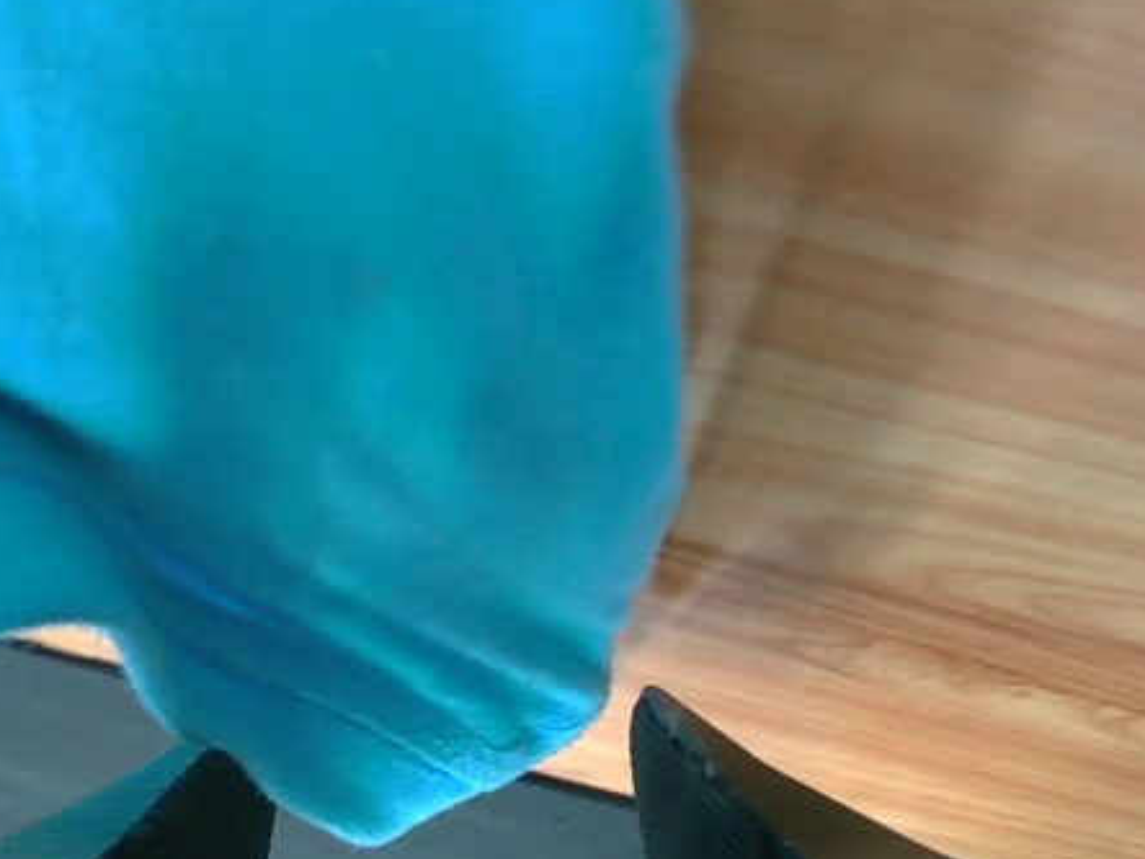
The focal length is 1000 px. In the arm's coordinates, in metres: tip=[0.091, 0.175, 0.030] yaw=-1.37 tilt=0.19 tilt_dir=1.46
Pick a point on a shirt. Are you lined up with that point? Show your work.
Shirt: pixel (346, 715)
Going straight down, the gripper lands at: (455, 717)
Offset right in the picture ≈ -0.015 m
Offset up in the picture ≈ 0.002 m
Picture right, in the arm's axes = (cos(yaw), sin(yaw)) = (cos(-1.37), sin(-1.37)) = (0.199, -0.980)
Picture up, in the arm's axes = (-sin(yaw), cos(yaw)) = (0.980, 0.199)
Move = offset right × picture right + offset up × picture up = -0.015 × (0.199, -0.980) + 0.002 × (0.980, 0.199) = (-0.001, 0.015) m
Target = tip + move = (0.091, 0.175) + (-0.001, 0.015) = (0.090, 0.190) m
Distance to move = √((-0.001)² + 0.015²) = 0.015 m
Lined up (within 0.02 m)? 0.015 < 0.02, so yes
